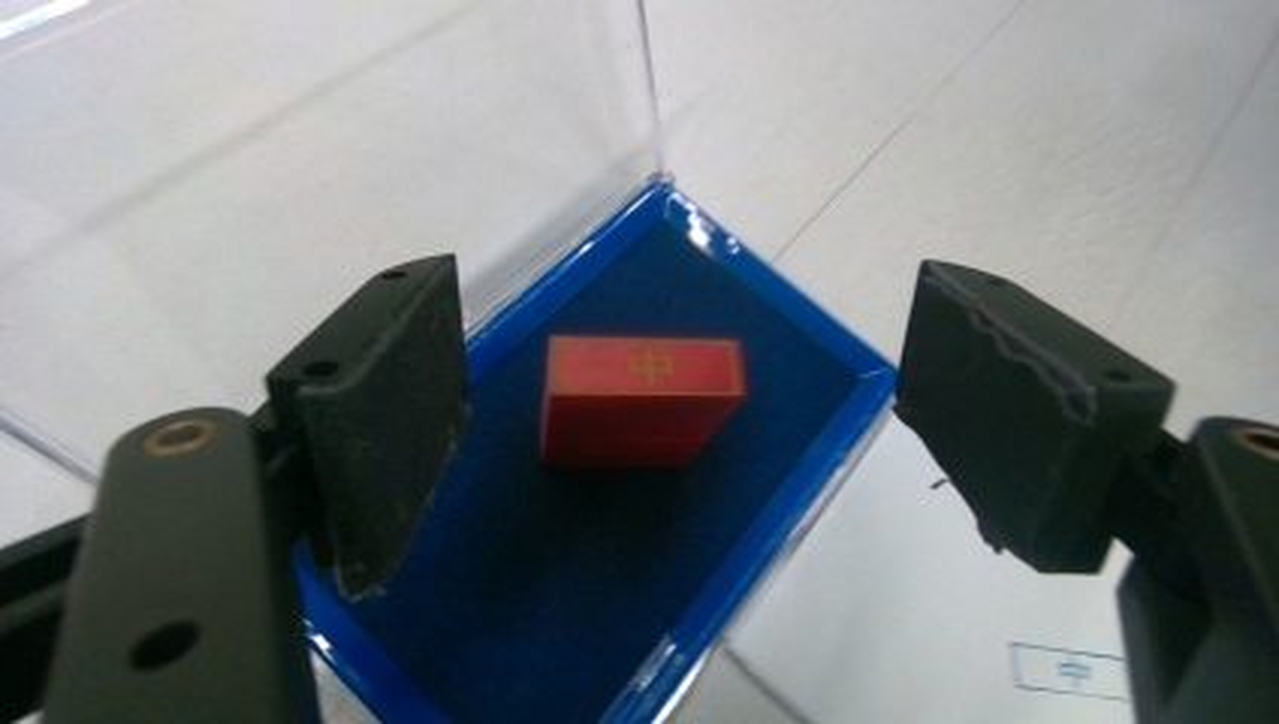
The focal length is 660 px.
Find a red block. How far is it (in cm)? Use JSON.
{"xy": [641, 399], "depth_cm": 10.9}
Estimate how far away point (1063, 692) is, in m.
0.15
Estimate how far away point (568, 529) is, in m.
0.14
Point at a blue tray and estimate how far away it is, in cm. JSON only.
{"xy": [553, 610], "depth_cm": 13.0}
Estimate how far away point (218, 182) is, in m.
0.17
